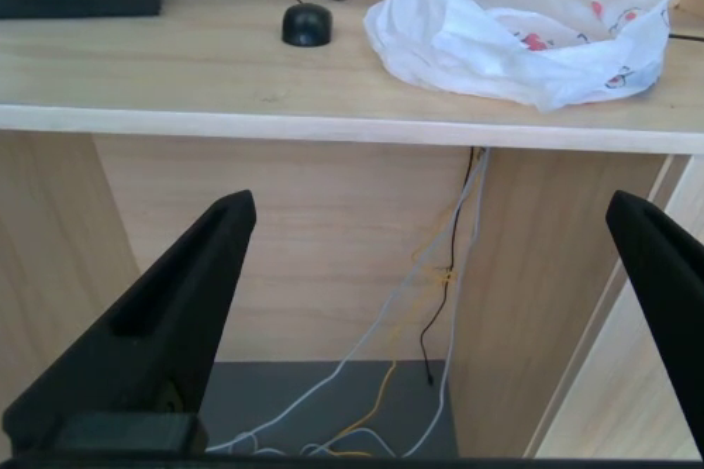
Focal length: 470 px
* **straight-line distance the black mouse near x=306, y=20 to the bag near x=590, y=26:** 335 mm
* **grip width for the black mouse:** 50 mm
